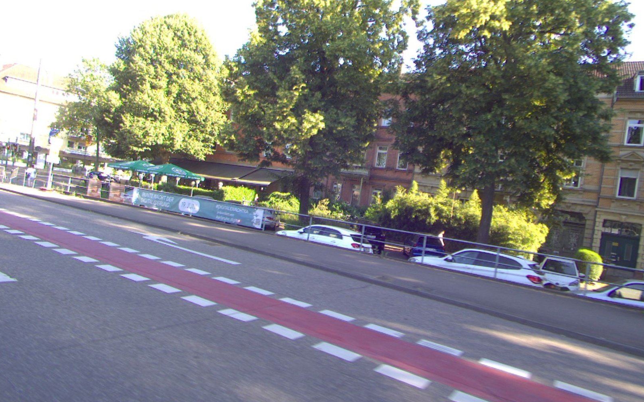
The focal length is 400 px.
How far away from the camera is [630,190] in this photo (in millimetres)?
26051

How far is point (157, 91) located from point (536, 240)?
34020 mm

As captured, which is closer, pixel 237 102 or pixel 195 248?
pixel 195 248

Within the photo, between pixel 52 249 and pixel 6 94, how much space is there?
77039 mm

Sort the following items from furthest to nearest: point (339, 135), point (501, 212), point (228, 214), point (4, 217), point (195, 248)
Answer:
point (501, 212) > point (339, 135) > point (228, 214) > point (4, 217) > point (195, 248)

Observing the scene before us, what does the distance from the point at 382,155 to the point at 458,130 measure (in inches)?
792

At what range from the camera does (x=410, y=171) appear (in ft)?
111

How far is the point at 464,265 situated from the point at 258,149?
487 inches

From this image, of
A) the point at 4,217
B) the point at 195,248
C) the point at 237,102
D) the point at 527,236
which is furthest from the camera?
the point at 527,236

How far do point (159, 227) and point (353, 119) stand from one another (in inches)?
381

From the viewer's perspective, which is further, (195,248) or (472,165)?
(472,165)

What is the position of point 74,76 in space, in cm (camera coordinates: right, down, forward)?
(-3283, -1590, 5447)

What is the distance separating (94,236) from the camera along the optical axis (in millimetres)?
9775

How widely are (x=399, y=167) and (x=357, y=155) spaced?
13.7 meters

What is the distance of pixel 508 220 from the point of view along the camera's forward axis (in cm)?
2472

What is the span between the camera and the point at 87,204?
17960 mm

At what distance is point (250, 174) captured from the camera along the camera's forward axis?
136 ft

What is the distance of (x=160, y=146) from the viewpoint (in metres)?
40.5

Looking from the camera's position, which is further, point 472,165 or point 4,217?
point 472,165

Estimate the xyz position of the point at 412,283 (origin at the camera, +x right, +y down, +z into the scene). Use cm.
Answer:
(195, 171, 845)

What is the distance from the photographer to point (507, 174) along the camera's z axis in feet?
50.5

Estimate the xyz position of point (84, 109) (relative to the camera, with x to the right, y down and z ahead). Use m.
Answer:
(-30.25, -11.17, 52.26)

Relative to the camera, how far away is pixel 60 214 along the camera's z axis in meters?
13.4
